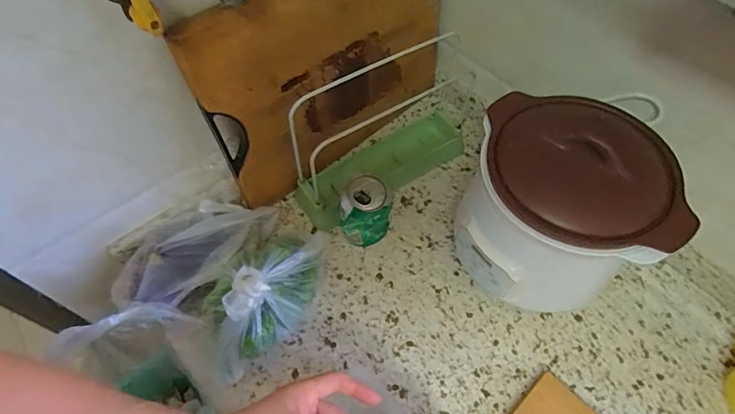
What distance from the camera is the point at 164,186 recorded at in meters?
0.60

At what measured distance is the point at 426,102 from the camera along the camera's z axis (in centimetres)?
78.2

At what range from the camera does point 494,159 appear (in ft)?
1.58

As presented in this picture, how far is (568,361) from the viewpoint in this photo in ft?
1.80

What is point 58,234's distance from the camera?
0.53 meters

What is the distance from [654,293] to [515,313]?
0.20 metres

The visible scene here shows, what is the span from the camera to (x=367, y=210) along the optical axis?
55.4 cm

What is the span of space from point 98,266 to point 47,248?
80 mm

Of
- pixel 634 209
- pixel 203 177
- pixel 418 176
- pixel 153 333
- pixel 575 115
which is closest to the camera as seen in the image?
pixel 634 209

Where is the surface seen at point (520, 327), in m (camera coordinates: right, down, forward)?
(0.200, 0.157, 0.572)

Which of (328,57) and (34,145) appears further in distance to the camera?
(328,57)

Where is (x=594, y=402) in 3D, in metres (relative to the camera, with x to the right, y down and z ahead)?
(0.272, 0.233, 0.525)

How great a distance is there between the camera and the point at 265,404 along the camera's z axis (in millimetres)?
346

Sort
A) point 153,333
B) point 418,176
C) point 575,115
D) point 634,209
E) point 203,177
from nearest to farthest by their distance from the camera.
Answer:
point 634,209
point 575,115
point 153,333
point 203,177
point 418,176

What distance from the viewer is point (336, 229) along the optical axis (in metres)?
0.66

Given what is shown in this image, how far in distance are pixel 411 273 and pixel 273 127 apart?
276mm

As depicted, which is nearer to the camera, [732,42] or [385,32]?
[732,42]

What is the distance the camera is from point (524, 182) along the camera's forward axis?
0.46 m

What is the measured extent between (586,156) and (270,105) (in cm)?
37.4

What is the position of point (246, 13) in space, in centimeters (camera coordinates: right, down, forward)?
(-12.7, -20.2, 45.9)

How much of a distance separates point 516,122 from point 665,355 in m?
0.35

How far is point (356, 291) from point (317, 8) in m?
0.36

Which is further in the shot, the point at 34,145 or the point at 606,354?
the point at 606,354
